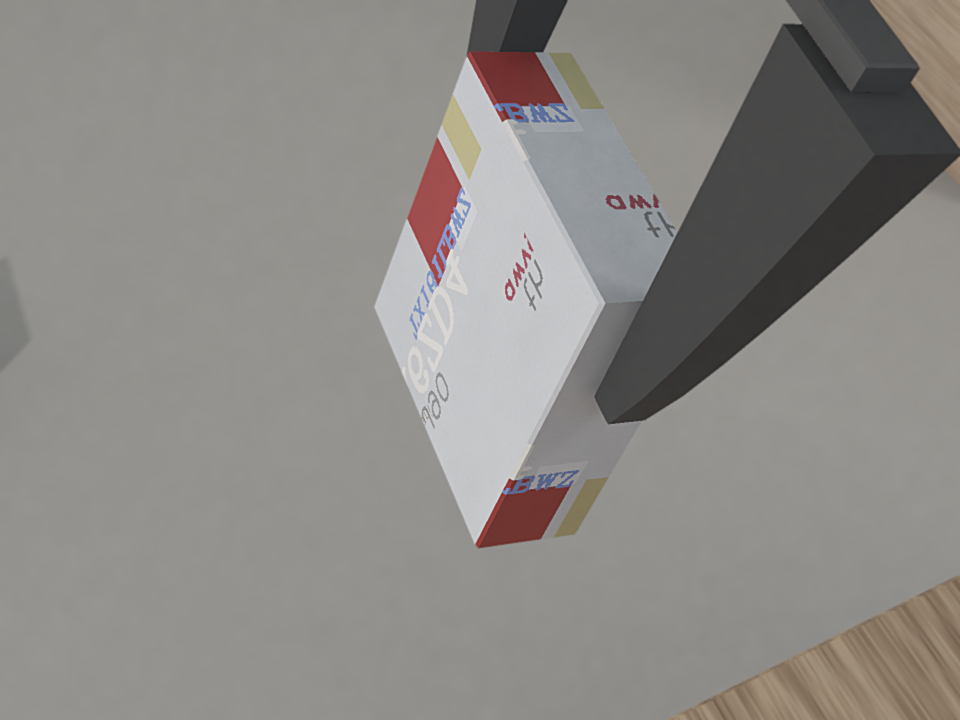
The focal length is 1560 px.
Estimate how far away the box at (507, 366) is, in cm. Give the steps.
Physical span ~ 11.5 cm
Edges: (475, 542), (566, 53)
Span in pixels = sqrt((566 - 475)**2 + (542 - 53)**2) = 497 px
Distance from the camera = focal length * physical span / span in pixels = 1560 * 11.5 / 497 = 36.1 cm
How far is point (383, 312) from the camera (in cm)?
40.2
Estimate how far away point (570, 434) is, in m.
0.34
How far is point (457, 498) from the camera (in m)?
0.37
